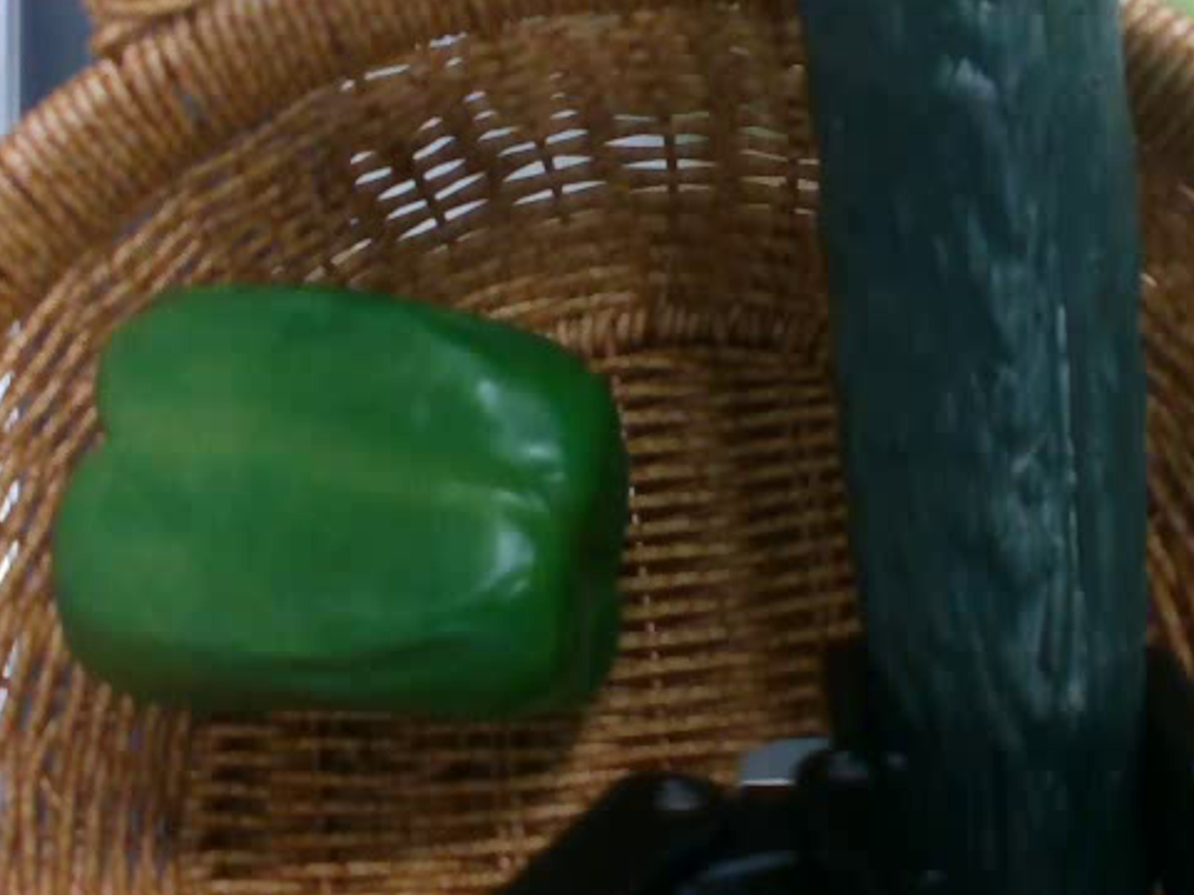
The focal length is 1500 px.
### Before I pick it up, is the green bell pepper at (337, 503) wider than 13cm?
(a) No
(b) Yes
a

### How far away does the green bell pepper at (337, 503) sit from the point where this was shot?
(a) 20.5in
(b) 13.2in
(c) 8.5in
c

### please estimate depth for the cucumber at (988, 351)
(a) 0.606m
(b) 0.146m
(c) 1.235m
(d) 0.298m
b

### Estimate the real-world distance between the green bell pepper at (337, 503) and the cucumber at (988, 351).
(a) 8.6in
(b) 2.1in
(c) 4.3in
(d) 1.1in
c

